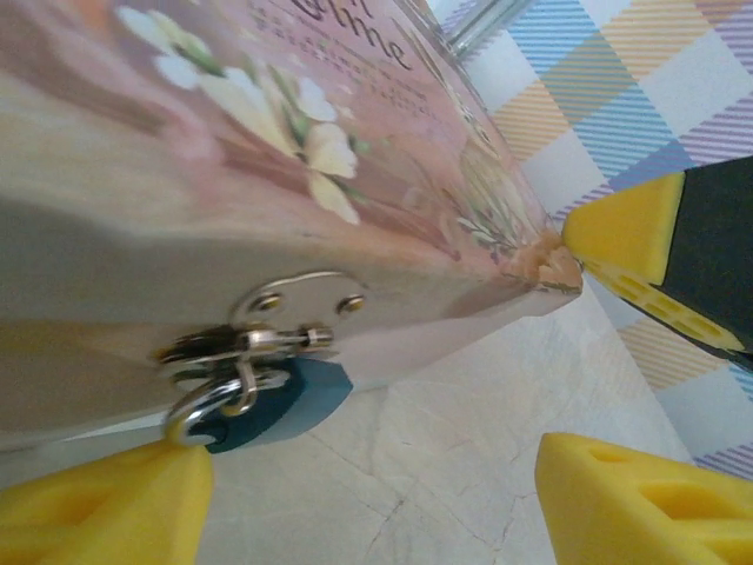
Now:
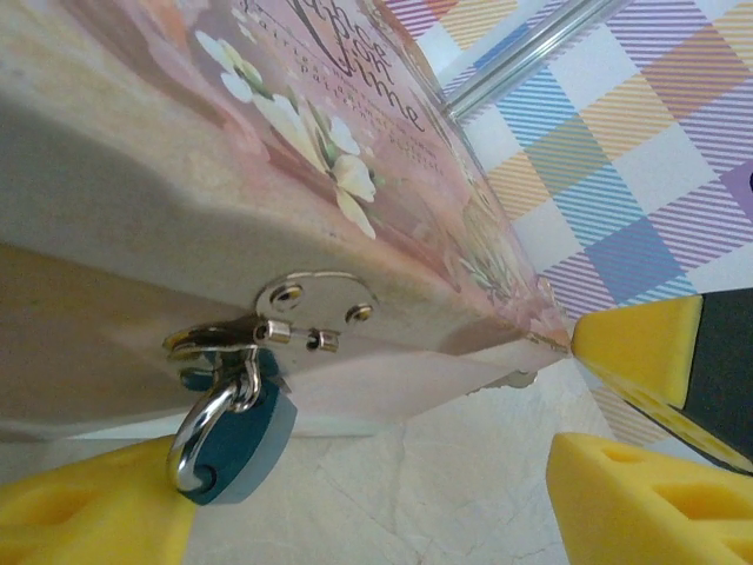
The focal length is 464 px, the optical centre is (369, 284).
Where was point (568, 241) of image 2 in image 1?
[591, 174]
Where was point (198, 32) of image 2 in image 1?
moved
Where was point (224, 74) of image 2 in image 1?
moved
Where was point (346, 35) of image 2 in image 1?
out of view
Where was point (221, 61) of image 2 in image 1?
moved
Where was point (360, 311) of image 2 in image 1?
moved
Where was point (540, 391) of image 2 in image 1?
[556, 328]
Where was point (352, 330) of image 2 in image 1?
moved
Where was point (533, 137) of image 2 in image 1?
[550, 62]
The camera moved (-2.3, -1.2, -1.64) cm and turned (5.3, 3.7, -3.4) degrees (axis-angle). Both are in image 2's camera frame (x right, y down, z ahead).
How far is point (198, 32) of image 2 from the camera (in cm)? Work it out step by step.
In image 1: it moved, so can't triangulate
Depth by eye ≈ 6.0 cm
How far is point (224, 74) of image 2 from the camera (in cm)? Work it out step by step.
In image 1: it moved, so can't triangulate
Depth by eye ≈ 6.0 cm
